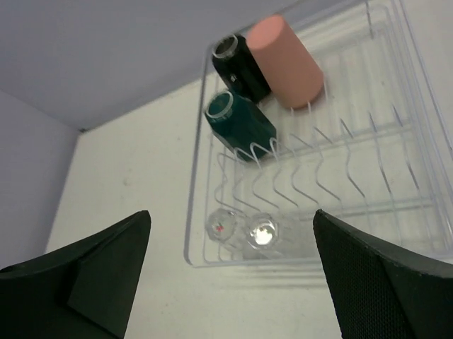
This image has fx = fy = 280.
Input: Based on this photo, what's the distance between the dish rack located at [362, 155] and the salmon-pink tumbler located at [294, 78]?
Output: Roughly 15.3 cm in a straight line.
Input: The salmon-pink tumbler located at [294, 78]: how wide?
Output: My estimate is 7.0 cm.
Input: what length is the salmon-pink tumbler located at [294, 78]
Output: It's 15.1 cm long.
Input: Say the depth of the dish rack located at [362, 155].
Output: It's about 39.4 cm away.
